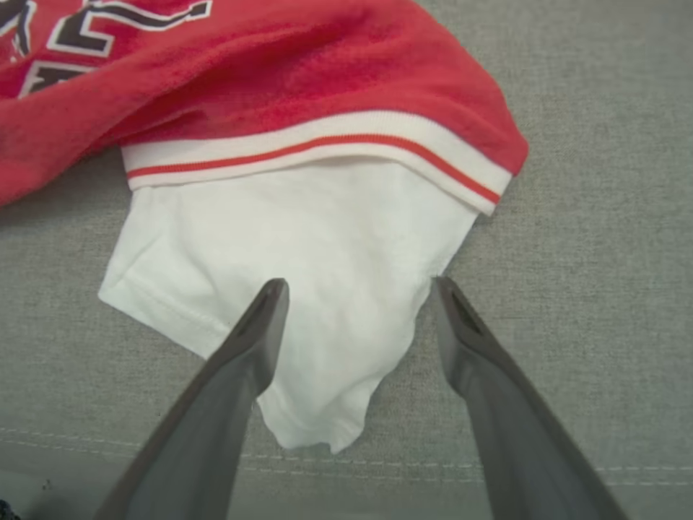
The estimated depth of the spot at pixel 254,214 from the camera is 5.0 inches.
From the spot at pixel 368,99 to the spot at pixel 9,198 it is 5.7 inches.
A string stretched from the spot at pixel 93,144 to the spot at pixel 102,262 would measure 1.8 inches.
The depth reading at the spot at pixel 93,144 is 5.2 inches.
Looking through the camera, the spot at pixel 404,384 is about 4.9 inches away.
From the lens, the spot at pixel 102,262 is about 5.6 inches away.
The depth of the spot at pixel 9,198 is 5.2 inches.
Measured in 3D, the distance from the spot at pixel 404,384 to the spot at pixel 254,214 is 3.2 inches.
